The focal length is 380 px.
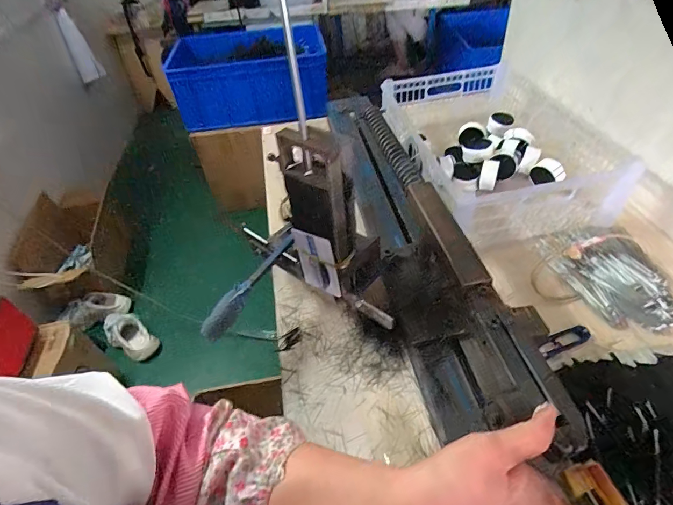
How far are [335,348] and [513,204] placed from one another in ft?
1.031

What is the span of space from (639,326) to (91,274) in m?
1.479

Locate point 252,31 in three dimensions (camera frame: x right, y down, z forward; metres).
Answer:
(-0.342, -0.900, 1.558)

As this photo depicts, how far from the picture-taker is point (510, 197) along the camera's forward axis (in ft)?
1.711

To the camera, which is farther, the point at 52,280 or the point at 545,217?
the point at 52,280

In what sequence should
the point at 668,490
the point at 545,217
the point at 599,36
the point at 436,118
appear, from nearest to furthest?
the point at 668,490 → the point at 545,217 → the point at 599,36 → the point at 436,118

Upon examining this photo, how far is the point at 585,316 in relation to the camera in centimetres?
49.5

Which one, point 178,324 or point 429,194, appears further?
point 178,324

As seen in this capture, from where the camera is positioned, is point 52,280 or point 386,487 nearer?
point 386,487

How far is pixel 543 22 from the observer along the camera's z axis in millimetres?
681

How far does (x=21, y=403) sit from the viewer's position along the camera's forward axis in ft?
0.700

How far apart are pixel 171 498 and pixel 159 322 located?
1217mm

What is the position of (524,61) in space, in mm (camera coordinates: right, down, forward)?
(362, -367, 736)

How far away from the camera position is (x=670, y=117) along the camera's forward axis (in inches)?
22.27

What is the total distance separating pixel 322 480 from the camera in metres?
0.254

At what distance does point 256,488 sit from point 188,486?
0.180ft

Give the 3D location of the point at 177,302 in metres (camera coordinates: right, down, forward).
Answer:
(-0.568, 0.180, 1.369)

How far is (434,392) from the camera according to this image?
0.436 m

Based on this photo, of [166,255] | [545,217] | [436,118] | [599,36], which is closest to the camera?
[545,217]

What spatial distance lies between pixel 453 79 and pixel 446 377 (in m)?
0.595

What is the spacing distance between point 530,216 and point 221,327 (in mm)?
453

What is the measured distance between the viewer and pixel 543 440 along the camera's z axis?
0.234 metres

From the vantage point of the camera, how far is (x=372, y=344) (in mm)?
495
